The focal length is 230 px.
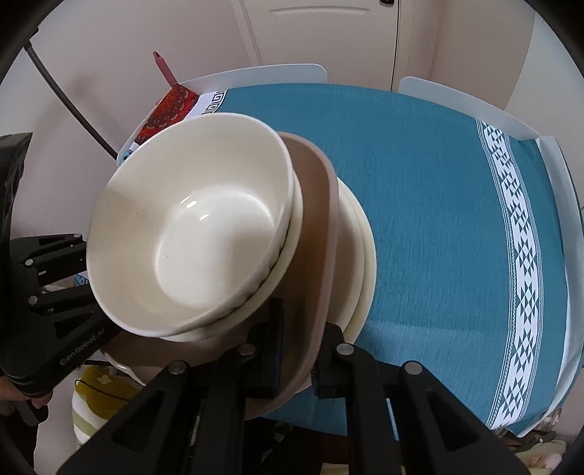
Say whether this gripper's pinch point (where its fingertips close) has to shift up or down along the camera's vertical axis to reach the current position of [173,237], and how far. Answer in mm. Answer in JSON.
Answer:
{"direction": "up", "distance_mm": 43}

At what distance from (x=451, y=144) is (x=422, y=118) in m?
0.054

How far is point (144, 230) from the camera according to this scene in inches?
4.45

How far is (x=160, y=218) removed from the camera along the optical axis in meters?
0.120

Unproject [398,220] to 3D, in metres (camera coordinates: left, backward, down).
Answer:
(-0.088, -0.169, -0.023)

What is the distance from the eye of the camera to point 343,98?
24.6 centimetres

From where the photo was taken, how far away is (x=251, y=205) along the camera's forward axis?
0.122m

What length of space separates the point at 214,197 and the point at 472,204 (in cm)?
22.8

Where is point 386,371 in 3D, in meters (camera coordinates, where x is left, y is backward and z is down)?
(-0.035, -0.069, 0.045)

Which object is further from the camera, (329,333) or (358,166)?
(358,166)

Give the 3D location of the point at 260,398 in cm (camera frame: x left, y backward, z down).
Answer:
(1.1, -6.6, 5.3)

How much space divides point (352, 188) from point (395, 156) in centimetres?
6.7

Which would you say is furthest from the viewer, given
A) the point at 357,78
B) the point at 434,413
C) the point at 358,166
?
the point at 357,78

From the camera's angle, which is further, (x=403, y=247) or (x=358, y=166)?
(x=358, y=166)

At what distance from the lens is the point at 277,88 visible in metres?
0.276

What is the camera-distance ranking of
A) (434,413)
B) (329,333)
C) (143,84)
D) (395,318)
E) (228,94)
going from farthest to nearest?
(143,84)
(228,94)
(395,318)
(329,333)
(434,413)

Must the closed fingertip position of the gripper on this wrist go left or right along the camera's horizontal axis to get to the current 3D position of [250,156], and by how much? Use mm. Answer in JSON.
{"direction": "left", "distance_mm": 23}

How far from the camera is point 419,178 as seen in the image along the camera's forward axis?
0.599 ft

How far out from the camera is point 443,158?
190 mm

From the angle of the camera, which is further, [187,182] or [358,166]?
[358,166]

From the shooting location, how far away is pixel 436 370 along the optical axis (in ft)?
0.396

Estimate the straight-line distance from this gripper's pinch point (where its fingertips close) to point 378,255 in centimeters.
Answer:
7.8

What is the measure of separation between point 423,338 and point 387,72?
1.381 metres

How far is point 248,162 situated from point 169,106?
286mm

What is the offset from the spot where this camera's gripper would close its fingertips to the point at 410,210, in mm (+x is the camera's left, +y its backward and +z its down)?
(-100, -42, -69)

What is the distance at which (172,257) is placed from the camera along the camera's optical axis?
11.9cm

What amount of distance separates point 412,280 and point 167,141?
0.186 metres
